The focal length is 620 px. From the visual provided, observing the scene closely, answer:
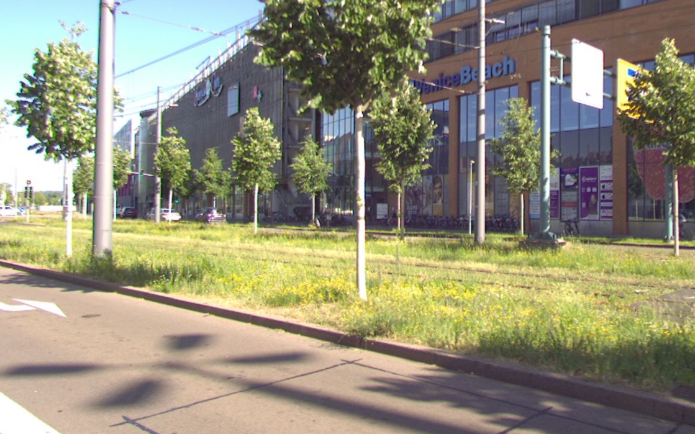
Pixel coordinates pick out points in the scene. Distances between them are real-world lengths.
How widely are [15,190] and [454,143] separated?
49022 millimetres

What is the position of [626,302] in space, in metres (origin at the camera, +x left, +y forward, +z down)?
(-4.82, 10.23, 1.43)

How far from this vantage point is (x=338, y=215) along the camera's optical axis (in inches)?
2357

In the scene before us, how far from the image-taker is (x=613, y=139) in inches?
1443

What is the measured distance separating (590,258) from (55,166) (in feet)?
47.9

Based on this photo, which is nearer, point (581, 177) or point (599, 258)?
point (599, 258)

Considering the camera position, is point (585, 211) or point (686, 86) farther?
point (585, 211)

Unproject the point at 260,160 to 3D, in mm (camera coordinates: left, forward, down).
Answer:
(4364, 32824, -2877)

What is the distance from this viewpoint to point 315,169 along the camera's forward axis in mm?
49240

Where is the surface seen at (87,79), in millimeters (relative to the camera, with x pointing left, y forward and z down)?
(6733, 17189, -3551)

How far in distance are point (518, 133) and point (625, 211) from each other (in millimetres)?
8876

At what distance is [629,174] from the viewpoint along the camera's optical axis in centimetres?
3643

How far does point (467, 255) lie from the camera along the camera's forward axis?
19070 mm

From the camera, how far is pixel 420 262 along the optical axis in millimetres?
19645

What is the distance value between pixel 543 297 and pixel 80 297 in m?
7.98

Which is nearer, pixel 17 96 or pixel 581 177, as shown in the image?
pixel 17 96

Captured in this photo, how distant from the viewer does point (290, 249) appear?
82.4 feet

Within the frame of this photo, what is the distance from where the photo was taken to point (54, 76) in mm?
16443

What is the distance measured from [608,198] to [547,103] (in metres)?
19.8

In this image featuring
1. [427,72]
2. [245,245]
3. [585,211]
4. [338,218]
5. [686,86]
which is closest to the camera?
[427,72]

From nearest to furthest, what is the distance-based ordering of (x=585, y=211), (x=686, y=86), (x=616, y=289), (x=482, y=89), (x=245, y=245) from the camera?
(x=616, y=289), (x=686, y=86), (x=482, y=89), (x=245, y=245), (x=585, y=211)

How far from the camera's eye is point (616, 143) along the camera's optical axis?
1439 inches

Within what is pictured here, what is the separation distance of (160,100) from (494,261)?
110 feet
